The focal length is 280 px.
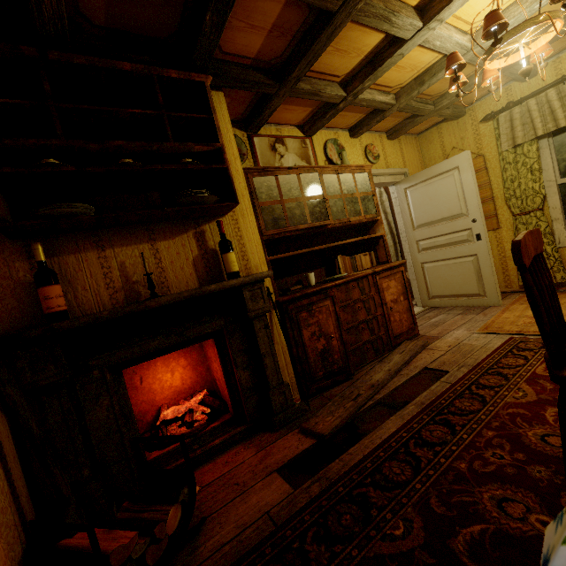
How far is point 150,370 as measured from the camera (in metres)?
2.42

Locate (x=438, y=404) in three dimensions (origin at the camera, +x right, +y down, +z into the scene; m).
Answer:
(1.10, 0.87, 2.01)

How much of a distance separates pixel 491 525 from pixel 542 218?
164 inches

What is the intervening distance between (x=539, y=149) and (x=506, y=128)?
49 cm

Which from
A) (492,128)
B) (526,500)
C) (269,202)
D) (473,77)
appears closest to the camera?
(526,500)

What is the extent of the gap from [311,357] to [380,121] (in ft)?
10.6

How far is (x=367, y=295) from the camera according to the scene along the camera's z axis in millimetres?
3121

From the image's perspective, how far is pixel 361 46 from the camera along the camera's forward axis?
97.0 inches

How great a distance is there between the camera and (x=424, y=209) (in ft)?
14.1

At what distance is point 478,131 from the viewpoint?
13.9 ft

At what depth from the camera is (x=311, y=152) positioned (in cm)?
365

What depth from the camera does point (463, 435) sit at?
5.45 ft

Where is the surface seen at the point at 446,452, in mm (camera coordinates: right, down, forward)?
(904, 939, 1568)

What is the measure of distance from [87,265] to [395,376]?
2.62 m

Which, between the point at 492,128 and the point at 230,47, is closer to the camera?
the point at 230,47

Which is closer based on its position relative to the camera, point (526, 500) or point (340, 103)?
point (526, 500)

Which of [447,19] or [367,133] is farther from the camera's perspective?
[367,133]

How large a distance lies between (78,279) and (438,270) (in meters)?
4.48

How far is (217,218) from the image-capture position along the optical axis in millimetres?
2330

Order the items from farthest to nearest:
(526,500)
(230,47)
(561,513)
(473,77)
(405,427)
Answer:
(473,77) > (230,47) > (405,427) > (526,500) > (561,513)

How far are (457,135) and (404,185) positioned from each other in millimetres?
1143

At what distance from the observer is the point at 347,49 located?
96.7 inches

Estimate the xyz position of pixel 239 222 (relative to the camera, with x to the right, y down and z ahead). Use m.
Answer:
(-0.38, -0.52, 2.43)
